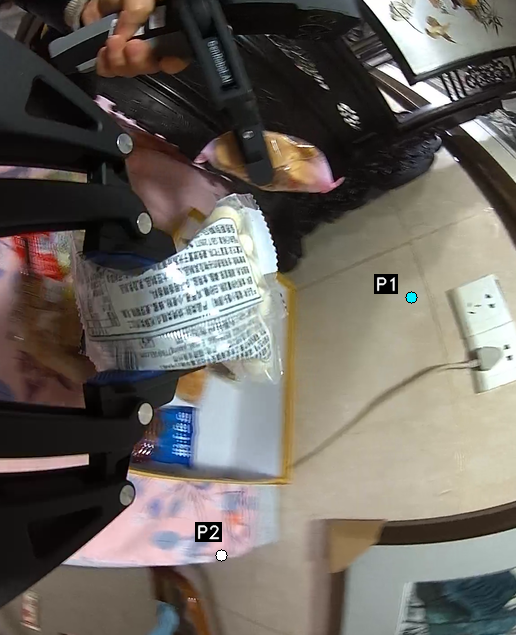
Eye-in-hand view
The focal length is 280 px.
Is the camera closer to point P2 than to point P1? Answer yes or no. Yes.
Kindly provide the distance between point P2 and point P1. Around 526 mm.
